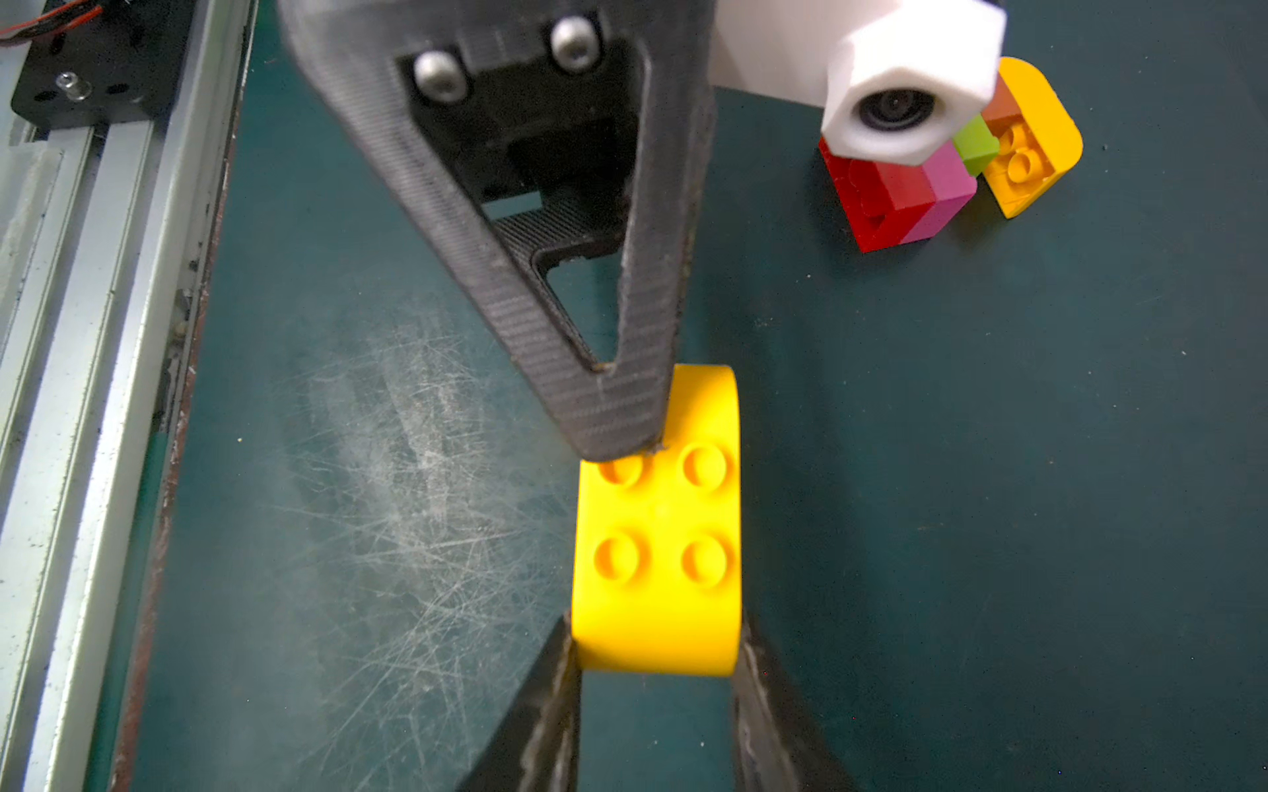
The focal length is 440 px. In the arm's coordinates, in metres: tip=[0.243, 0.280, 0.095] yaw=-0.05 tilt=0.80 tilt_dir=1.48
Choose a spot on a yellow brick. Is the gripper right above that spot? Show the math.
Yellow brick: at (659, 534)
Where the gripper would land: (643, 643)
Gap right in the picture ≈ 0.002 m
Gap up in the picture ≈ 0.020 m
Picture right, in the arm's axes = (cos(yaw), sin(yaw)) = (cos(-0.05), sin(-0.05)) = (0.999, -0.050)
Picture up, in the arm's axes = (-sin(yaw), cos(yaw)) = (0.050, 0.999)
Move = gap right × picture right + gap up × picture up = 0.002 × (0.999, -0.050) + 0.020 × (0.050, 0.999) = (0.003, 0.020) m
Goal = tip + move = (0.243, 0.280) + (0.003, 0.020) = (0.246, 0.300) m
Length of the move = √(0.003² + 0.020²) = 0.02022 m
Lined up (within 0.02 m)? 0.02022 ≥ 0.02, so no
